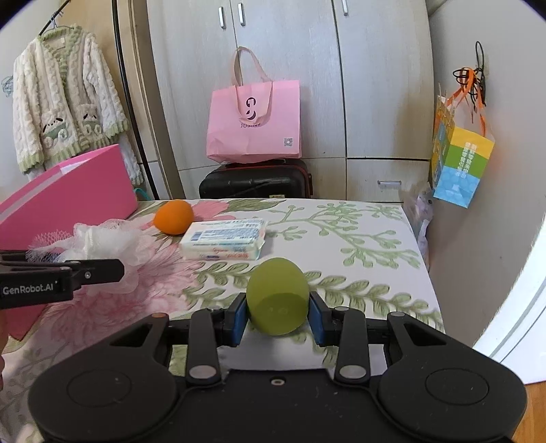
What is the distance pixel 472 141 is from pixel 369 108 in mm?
468

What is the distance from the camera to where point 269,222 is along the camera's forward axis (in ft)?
0.928

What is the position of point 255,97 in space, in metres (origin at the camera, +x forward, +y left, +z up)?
(0.730, 0.070, 0.469)

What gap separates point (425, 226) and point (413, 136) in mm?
342

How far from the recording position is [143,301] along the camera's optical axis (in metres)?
0.197

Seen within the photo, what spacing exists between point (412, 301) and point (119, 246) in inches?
9.12

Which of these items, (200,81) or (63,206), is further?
(200,81)

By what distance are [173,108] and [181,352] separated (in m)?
0.999

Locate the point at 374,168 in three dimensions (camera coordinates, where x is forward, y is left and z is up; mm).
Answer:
(895, -373, 282)

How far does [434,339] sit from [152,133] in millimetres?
1296

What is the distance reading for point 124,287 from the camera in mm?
186

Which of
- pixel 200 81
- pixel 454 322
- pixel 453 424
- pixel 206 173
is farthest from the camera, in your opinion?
pixel 206 173

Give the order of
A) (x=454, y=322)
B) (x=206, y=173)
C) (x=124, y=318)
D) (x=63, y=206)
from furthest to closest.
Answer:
(x=206, y=173) → (x=454, y=322) → (x=63, y=206) → (x=124, y=318)

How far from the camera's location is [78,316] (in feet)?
0.601

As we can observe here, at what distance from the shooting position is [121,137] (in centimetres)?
99.2

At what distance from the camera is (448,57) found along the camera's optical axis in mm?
514

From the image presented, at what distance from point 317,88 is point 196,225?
753mm

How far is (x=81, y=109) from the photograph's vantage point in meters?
0.733

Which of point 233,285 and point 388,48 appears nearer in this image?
point 233,285

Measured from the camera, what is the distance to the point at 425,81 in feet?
2.143

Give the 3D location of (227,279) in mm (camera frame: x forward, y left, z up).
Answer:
(211, 42, -32)

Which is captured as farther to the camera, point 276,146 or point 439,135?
point 276,146

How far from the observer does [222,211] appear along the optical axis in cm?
31.4
